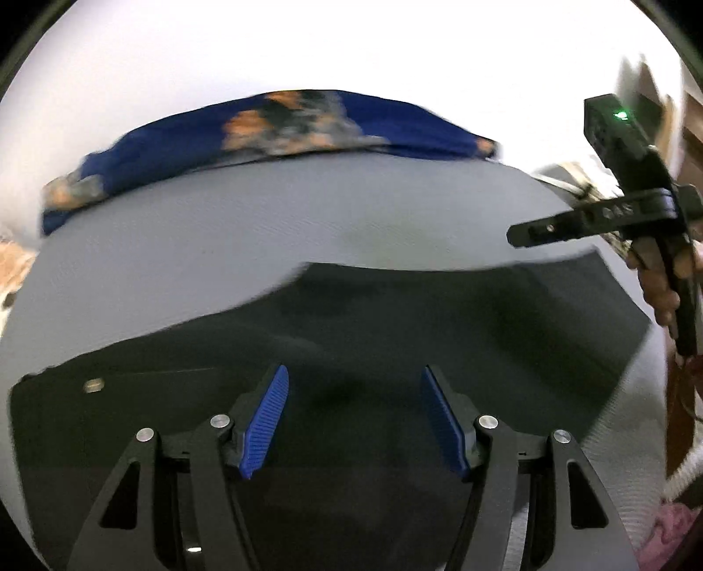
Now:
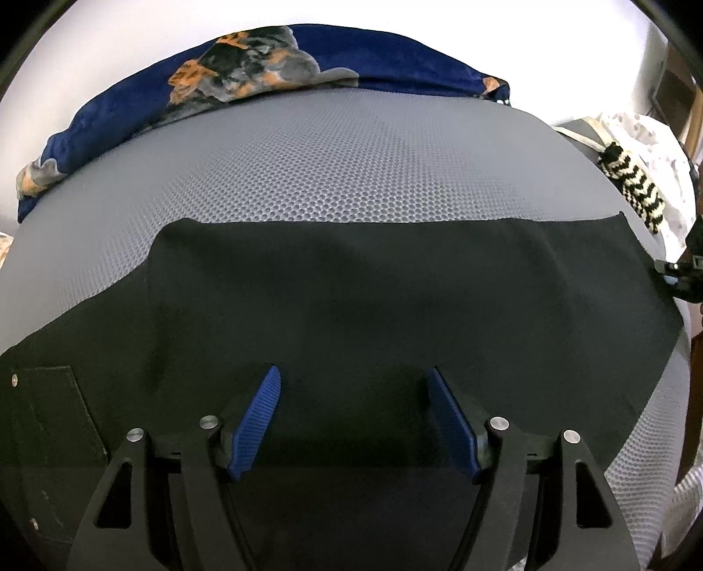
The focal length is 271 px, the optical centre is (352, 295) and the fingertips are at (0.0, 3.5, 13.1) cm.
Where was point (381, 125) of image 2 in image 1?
[402, 186]
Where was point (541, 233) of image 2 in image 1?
[533, 272]
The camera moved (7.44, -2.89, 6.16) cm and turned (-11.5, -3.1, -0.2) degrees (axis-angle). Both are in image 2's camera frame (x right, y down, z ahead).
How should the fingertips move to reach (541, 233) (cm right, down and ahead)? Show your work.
Same point in image 1: (533, 272)
Lens distortion: too large to triangulate
Depth ≈ 18.8 cm
Right of the camera ≈ 16.3 cm
Down from the camera ≈ -5.4 cm
From the fingertips = (right, down, depth) - fingertips = (16.3, -5.4, 18.8) - (0.0, 3.5, 13.1) = (16.3, -8.9, 5.7) cm
Between the fingers? no
